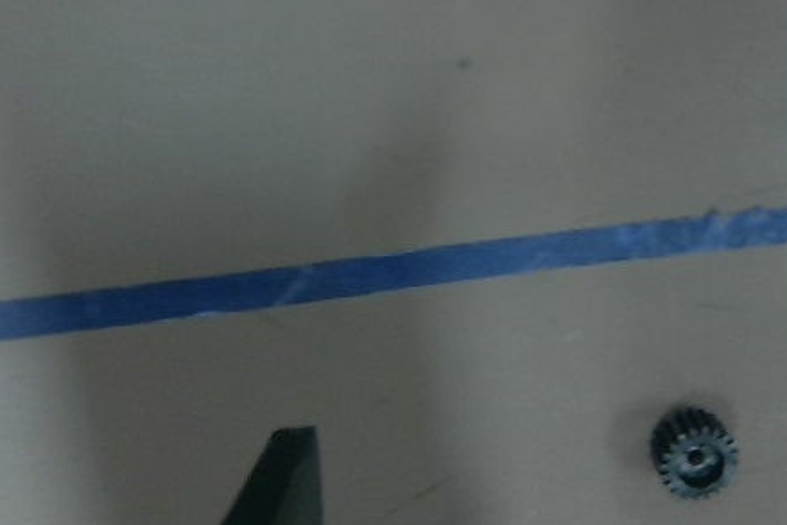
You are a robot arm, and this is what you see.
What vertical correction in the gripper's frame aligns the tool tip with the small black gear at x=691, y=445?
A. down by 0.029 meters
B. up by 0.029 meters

A

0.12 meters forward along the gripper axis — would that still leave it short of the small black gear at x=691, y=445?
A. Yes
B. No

B

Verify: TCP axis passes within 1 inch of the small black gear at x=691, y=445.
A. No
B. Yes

A

